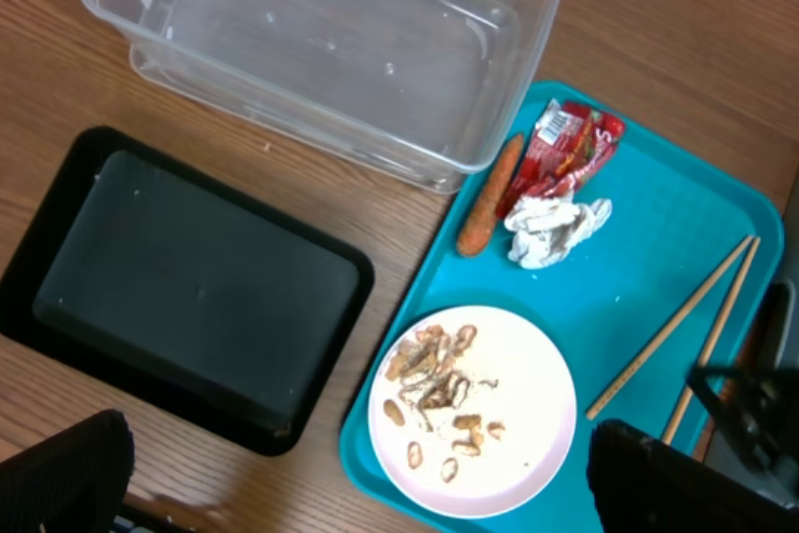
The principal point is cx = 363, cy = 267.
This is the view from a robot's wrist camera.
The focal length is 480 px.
Operator: Estimate the red wrapper's position minus the fingertip point, component-wise along the camera axes x right, y down, z forward, in centimeters.
Robot: (19.5, -14.5, 34.4)
